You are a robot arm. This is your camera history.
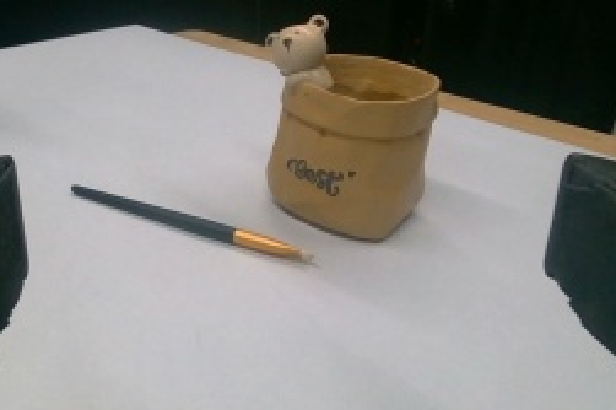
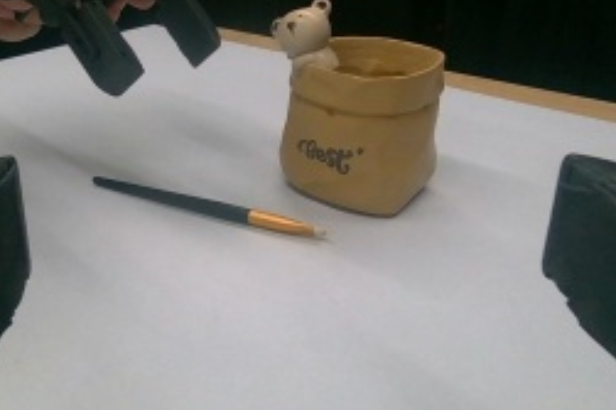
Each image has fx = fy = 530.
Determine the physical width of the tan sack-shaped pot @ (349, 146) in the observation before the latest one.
I'd say 7cm.

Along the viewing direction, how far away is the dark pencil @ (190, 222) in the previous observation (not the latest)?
Somewhere near 28cm.

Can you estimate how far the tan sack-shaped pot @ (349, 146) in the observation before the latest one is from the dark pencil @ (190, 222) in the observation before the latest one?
It's about 9cm.

